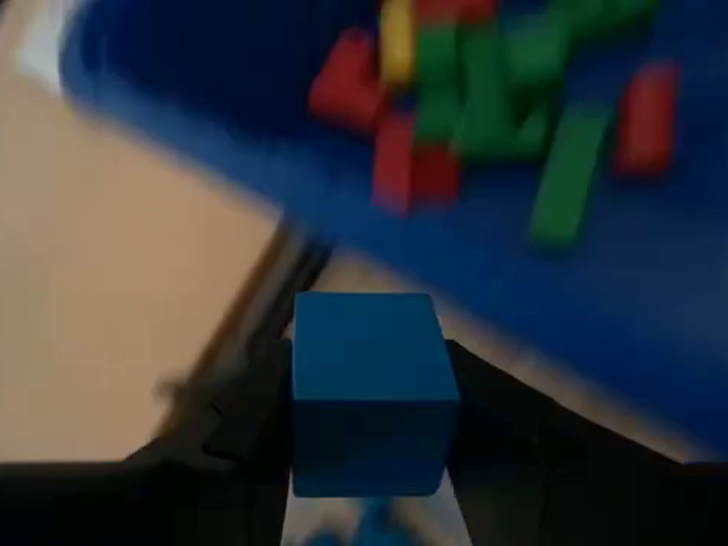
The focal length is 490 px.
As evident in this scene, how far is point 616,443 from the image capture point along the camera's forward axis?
0.215ft

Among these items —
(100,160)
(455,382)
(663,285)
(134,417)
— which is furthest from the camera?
(100,160)

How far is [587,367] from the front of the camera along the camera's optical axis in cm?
15.3

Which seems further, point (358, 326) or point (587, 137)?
point (587, 137)

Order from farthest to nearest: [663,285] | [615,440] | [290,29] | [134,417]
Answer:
[134,417]
[290,29]
[663,285]
[615,440]

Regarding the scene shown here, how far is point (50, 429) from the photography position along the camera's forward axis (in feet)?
1.695

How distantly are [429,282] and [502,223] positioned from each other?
212mm

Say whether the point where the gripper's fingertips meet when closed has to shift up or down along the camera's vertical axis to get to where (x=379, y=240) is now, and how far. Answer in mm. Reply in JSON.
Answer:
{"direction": "up", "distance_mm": 32}

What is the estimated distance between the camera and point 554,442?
6.5 cm

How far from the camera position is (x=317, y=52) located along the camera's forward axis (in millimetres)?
408

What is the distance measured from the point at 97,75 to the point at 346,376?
0.261m

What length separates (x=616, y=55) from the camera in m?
0.358

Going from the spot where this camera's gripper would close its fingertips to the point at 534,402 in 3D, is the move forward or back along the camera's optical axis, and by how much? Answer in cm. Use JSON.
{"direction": "back", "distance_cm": 3.3}

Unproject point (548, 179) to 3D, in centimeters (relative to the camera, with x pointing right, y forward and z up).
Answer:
(12.2, 33.7, 6.2)

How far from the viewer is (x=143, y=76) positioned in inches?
12.15

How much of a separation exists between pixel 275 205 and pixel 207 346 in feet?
0.995

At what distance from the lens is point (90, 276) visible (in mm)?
543

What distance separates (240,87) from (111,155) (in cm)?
29.3

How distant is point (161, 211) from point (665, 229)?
0.456m

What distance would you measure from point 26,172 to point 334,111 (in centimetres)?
50.4

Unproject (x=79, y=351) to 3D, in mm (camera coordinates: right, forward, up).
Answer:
(-319, 524, -88)

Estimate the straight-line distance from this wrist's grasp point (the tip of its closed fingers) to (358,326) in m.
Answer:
0.018

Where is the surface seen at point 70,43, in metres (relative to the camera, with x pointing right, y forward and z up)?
(-0.173, 0.274, 0.135)

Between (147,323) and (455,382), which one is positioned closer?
(455,382)

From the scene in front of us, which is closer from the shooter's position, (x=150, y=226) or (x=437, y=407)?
(x=437, y=407)

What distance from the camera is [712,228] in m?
0.318

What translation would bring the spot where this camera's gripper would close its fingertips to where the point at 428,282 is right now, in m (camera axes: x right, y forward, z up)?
(0.020, 0.058, 0.017)
